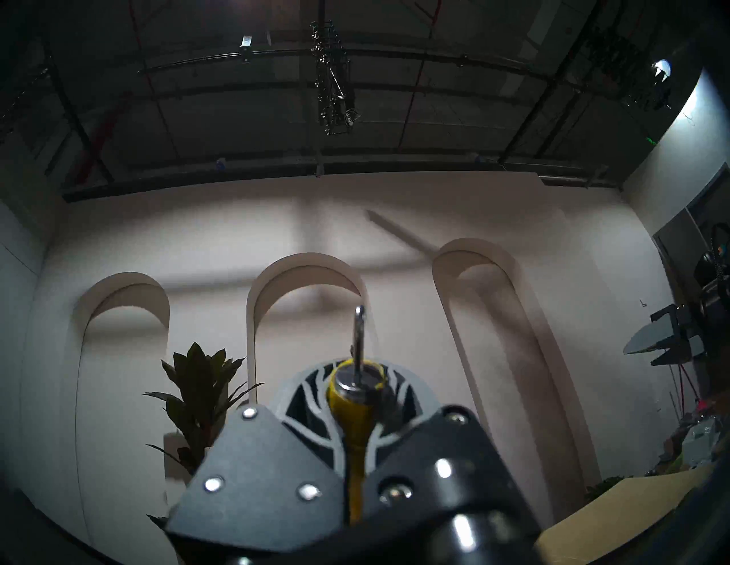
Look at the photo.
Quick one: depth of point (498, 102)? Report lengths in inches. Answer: I'd estimate 114.8 in.
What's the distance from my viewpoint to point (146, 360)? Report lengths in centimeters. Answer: It's about 166.2 cm away.
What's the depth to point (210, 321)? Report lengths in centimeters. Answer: Estimated at 166.2 cm.
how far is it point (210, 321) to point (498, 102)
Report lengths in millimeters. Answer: Somewhere around 3661 mm.
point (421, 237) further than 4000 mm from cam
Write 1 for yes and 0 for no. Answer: 0
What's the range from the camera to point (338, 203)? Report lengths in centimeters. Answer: It's roughly 226.8 cm from the lens.
